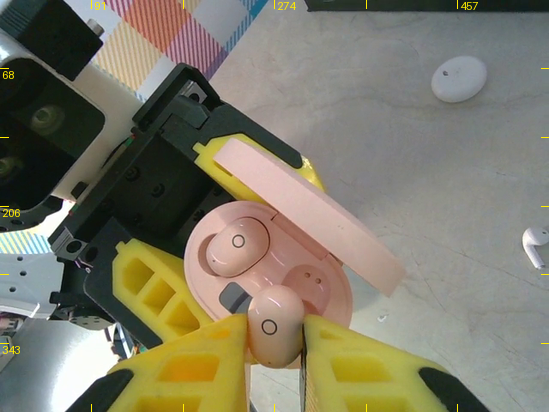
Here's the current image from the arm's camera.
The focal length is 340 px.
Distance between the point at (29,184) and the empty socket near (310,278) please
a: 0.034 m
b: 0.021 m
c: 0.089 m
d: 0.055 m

c

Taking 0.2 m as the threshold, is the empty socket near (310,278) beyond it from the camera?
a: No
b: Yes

a

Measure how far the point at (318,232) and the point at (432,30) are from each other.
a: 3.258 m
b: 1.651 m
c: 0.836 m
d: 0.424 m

d

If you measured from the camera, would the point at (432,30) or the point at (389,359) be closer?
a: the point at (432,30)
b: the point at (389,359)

b

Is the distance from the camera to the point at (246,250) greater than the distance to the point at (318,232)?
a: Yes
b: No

a

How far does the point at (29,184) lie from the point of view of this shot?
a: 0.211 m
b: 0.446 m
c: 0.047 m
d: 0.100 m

d

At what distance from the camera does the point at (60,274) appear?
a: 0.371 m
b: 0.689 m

a

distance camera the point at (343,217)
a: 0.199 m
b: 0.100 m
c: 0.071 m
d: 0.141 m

c

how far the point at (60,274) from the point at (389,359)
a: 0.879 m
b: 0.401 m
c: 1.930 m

b

